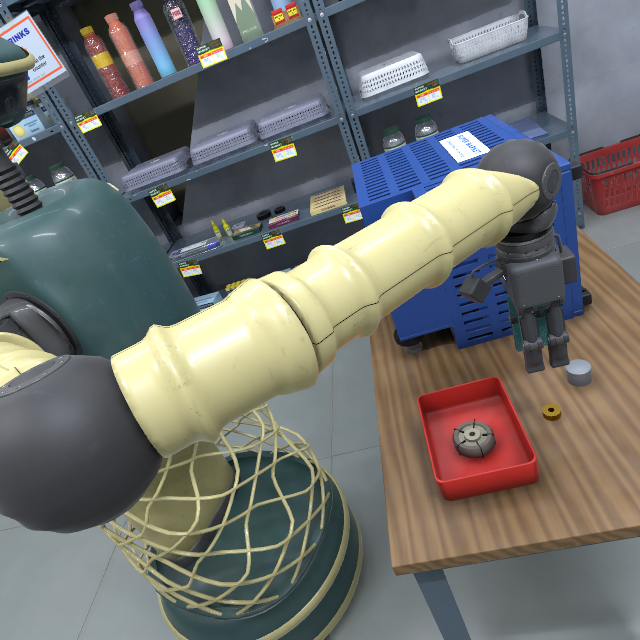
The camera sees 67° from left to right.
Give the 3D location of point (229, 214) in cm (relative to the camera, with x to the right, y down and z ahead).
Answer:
(-51.4, -59.9, 274.0)

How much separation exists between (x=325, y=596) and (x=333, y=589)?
28mm

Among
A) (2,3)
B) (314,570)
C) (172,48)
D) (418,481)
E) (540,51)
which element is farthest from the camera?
(172,48)

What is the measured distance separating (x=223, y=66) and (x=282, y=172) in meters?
0.57

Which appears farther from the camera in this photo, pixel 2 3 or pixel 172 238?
pixel 172 238

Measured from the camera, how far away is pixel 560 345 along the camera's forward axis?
590mm

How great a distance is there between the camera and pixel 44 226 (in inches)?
28.71

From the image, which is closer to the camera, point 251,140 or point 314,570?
point 314,570

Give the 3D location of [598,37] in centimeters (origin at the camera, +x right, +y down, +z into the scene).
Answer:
(128.0, -129.9, 221.9)

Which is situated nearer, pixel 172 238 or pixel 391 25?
pixel 391 25

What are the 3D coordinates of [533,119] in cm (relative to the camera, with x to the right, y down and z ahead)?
(102.8, -96.5, 232.3)

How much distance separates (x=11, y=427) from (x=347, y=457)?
1.46m

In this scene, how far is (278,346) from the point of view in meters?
0.32

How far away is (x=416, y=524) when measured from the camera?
0.64 meters

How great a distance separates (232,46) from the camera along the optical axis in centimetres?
208.7

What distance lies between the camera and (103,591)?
155.8 cm

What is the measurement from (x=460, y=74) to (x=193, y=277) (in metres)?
1.79

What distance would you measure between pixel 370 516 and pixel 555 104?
7.049ft

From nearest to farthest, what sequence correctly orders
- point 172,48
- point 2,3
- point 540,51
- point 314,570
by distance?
point 314,570 → point 2,3 → point 540,51 → point 172,48

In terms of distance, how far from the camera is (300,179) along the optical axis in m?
2.62

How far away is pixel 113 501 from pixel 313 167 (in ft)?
8.09

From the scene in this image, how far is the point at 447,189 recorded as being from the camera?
44.3 centimetres

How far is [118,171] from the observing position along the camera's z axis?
8.656 feet
